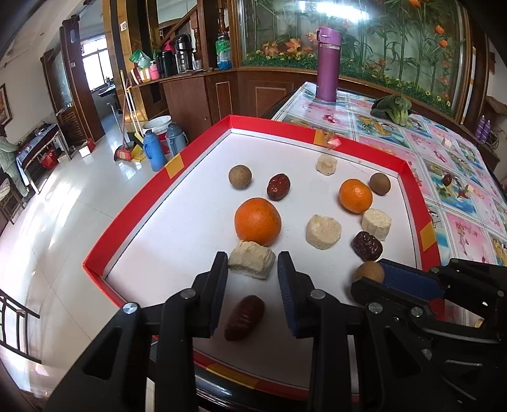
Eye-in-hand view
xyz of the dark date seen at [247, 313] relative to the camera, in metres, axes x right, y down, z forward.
(-0.002, 0.062, 0.104)

